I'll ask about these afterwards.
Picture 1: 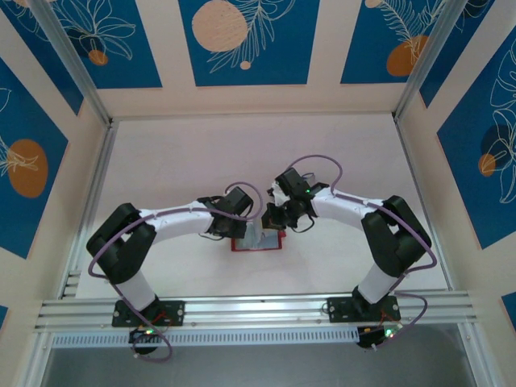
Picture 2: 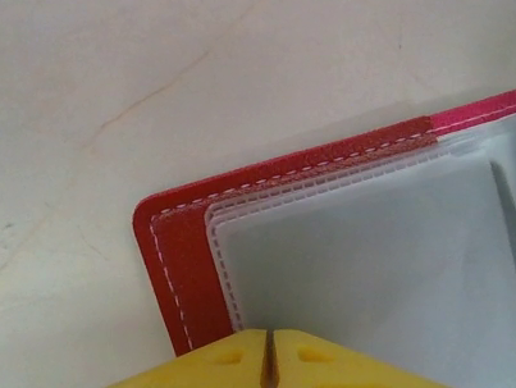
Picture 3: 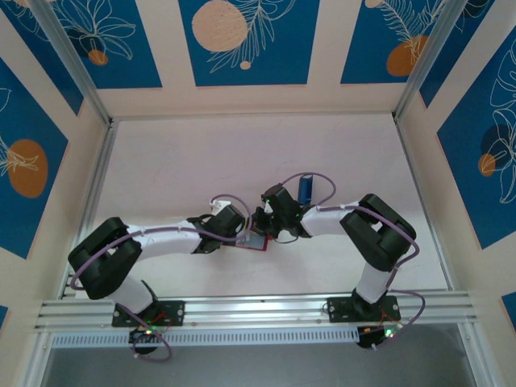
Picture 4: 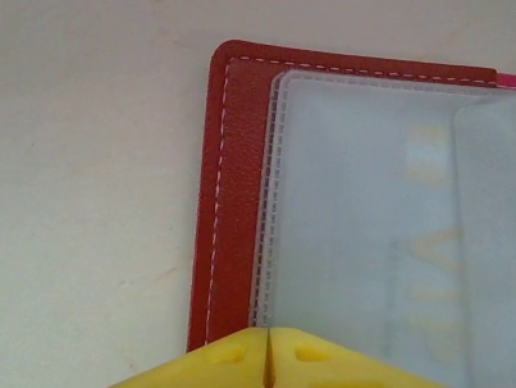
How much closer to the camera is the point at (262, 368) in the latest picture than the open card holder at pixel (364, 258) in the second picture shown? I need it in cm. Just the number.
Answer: 2.2
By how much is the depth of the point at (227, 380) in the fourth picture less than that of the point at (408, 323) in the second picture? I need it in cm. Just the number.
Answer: 2.8
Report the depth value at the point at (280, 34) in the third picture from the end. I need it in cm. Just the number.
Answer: 9.0
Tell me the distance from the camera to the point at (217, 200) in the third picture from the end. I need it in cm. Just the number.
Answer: 9.4
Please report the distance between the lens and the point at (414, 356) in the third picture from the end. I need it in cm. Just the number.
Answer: 10.3
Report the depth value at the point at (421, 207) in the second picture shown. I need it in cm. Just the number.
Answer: 9.7
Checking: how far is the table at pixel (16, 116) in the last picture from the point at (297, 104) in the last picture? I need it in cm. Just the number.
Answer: 5.8
